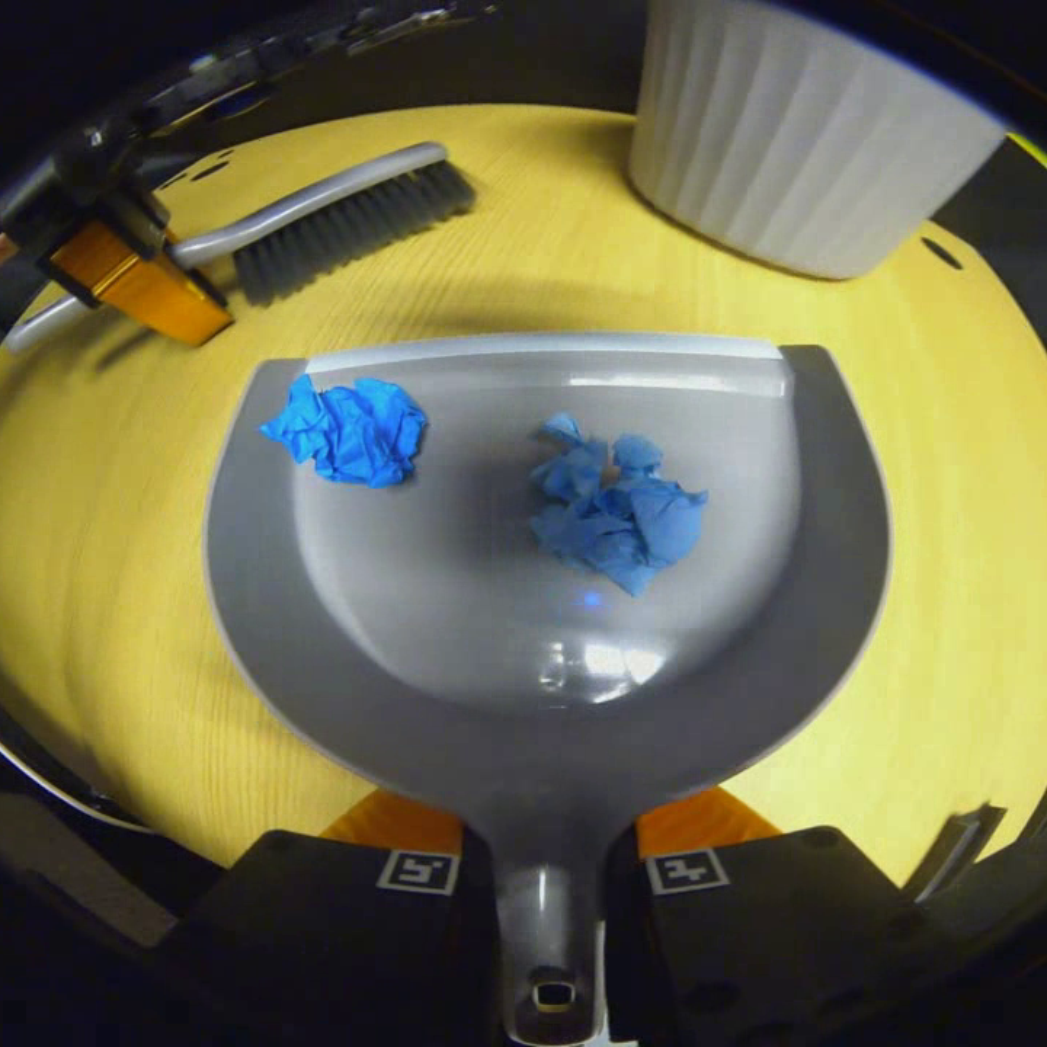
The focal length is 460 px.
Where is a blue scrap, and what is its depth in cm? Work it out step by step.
Position in the image: (618, 528)
Opposite edges: (542, 465), (692, 545)
Size in the image = sqrt((692 - 542)**2 + (545 - 465)**2) = 170 px
Physical size ~ 5.9 cm
Distance from the camera = focal length * physical size / size in the image = 460 * 5.9 / 170 = 16.0 cm
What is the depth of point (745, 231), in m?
0.18
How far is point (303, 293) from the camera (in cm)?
19.4
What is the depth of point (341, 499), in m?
0.16
